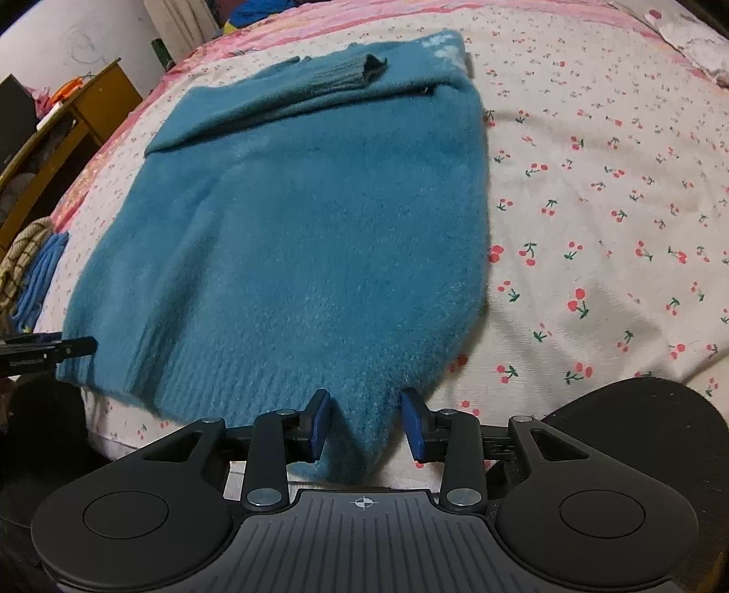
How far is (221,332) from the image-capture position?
215 millimetres

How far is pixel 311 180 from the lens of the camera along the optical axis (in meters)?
0.253

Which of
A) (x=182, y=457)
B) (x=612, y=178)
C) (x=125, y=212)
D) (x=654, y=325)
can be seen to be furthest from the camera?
(x=125, y=212)

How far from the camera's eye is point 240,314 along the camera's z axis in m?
0.216

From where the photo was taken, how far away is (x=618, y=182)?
197mm

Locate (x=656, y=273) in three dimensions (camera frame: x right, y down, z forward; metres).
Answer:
(0.192, -0.028, 0.164)

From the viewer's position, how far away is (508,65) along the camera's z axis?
0.992ft

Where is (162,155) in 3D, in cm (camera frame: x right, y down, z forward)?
(-26.7, -21.0, 35.3)

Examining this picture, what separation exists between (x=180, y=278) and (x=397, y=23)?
0.591 meters

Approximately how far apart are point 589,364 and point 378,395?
0.119m

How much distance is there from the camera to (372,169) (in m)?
0.242

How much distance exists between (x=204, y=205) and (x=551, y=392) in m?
0.310

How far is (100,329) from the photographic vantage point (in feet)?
0.852

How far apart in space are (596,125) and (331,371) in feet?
0.999

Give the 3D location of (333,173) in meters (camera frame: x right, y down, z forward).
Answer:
(-0.025, -0.111, 0.250)

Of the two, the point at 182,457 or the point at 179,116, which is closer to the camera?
the point at 182,457

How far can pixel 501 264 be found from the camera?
0.194m

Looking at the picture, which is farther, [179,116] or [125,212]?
[179,116]

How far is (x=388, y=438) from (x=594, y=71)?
0.471 metres

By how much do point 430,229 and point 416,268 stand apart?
0.097 ft

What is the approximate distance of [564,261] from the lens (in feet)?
0.605

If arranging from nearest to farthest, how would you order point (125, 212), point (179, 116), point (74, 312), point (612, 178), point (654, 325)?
point (654, 325), point (612, 178), point (74, 312), point (125, 212), point (179, 116)

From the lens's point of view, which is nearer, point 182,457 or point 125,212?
point 182,457
